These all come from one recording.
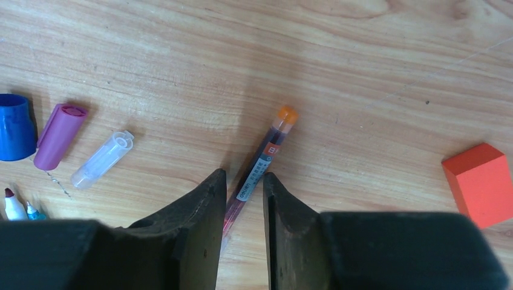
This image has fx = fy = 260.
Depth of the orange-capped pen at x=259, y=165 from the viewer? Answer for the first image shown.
14.3 centimetres
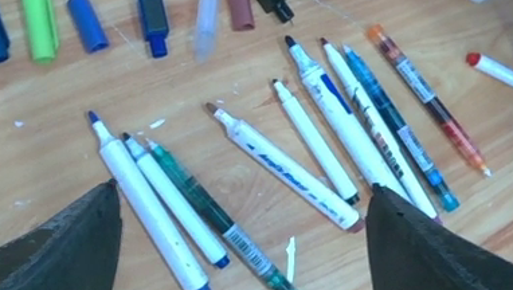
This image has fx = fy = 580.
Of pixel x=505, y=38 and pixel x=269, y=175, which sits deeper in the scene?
pixel x=505, y=38
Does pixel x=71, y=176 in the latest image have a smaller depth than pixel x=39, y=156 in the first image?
no
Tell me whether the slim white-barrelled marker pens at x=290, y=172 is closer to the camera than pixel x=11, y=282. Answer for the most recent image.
no
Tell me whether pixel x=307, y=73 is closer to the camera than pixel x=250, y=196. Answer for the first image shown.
yes
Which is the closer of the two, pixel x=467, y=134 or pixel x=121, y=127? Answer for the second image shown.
pixel x=121, y=127
